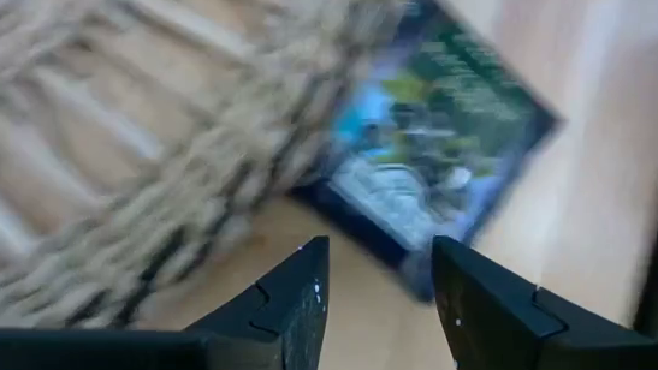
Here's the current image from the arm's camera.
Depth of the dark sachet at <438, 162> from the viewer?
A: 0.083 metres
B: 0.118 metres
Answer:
B
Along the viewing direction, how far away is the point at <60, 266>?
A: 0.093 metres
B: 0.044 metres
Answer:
A
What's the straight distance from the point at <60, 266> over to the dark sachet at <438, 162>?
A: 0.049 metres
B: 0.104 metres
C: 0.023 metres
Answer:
B
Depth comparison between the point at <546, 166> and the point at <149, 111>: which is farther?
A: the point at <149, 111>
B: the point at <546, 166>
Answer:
B
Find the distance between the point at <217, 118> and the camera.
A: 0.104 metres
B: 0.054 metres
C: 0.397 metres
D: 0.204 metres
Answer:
A
